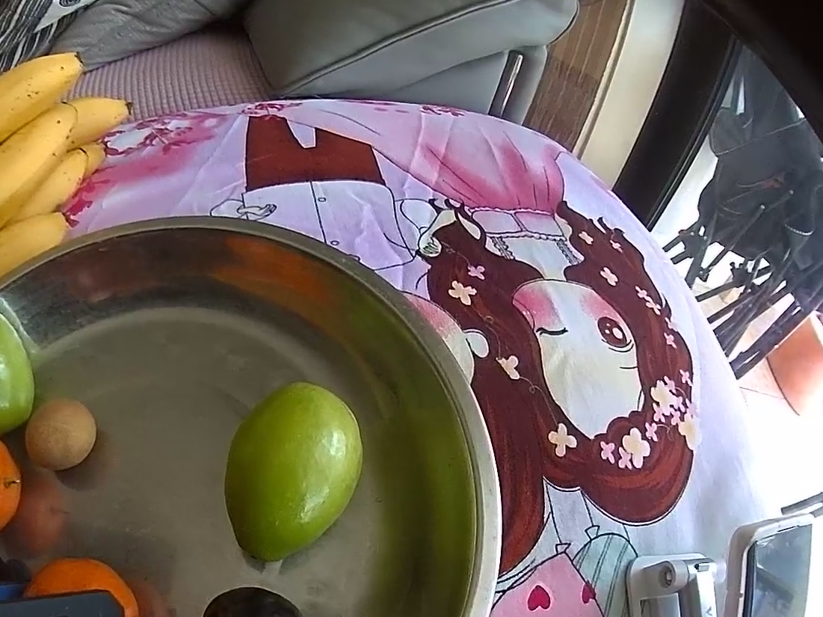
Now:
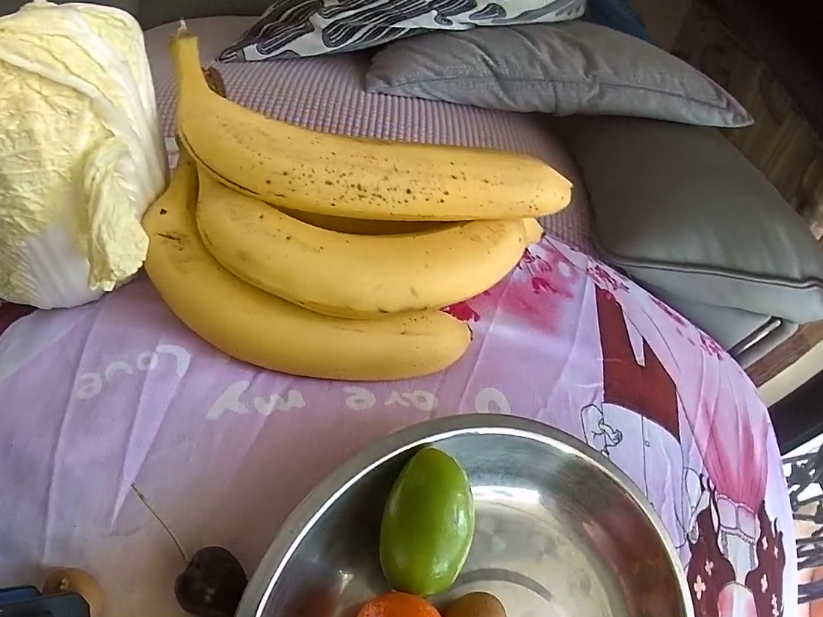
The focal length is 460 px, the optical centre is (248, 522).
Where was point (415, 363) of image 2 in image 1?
[11, 266]
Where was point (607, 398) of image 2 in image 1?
[252, 187]
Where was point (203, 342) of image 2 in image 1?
out of view
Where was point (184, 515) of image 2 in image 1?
out of view
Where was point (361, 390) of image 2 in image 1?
out of view
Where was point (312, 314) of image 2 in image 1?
out of view
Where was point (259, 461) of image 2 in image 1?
out of view
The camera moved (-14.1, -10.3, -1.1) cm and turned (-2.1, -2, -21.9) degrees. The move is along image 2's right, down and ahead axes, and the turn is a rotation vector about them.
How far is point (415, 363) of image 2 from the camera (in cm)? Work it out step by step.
Same point in image 1: (11, 266)
Lens distortion: too large to triangulate
Estimated depth ≈ 20.4 cm
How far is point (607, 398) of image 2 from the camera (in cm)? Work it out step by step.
Same point in image 1: (252, 187)
Lens distortion: too large to triangulate
Estimated depth ≈ 21.2 cm
